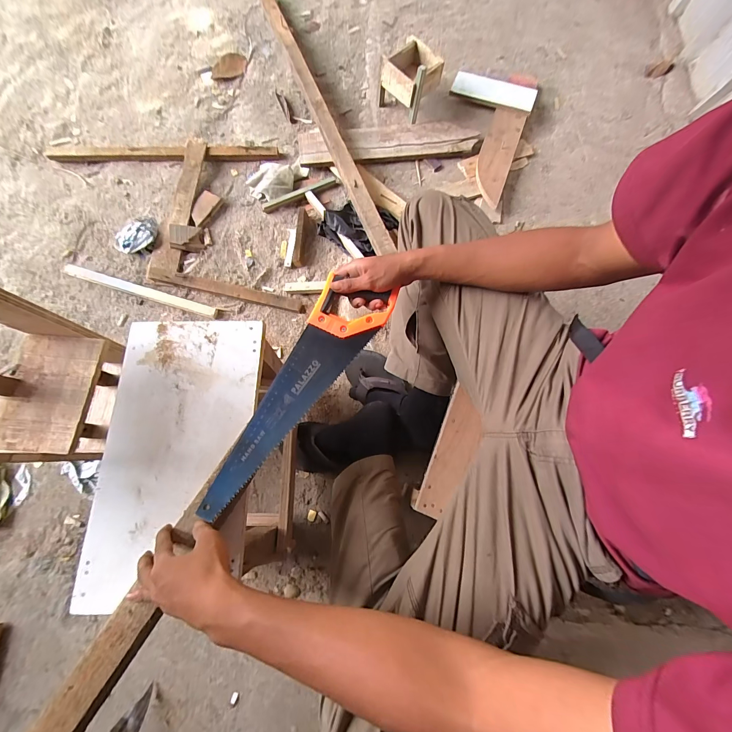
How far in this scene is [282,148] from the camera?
1.00 meters

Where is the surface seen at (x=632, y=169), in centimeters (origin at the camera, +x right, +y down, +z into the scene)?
(26.6, -19.6, 32.2)

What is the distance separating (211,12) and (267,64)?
1.056 feet

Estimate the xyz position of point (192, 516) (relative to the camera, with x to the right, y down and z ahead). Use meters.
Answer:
(-0.232, 0.201, 0.432)

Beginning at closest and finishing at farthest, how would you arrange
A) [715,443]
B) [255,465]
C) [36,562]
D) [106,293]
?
[715,443] < [255,465] < [36,562] < [106,293]

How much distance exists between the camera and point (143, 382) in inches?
20.68

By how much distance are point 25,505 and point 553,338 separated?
111.1 cm

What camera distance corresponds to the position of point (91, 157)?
960mm

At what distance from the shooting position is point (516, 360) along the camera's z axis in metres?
0.48

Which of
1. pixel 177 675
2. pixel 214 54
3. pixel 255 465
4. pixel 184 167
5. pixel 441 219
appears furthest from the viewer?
pixel 214 54

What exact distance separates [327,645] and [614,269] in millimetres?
510

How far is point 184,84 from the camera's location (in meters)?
1.07

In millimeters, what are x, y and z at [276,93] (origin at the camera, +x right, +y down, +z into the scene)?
(-294, -896, 1060)

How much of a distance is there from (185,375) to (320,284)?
1.475ft

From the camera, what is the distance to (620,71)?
1121 millimetres

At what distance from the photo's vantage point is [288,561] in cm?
69.0

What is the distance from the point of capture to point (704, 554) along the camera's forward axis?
0.20 m

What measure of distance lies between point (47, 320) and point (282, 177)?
0.70m

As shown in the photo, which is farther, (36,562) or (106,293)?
(106,293)

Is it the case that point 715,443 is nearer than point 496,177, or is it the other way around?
point 715,443

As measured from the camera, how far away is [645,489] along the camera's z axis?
24.7cm

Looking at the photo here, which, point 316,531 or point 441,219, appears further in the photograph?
point 316,531

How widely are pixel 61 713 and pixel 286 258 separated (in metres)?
0.87
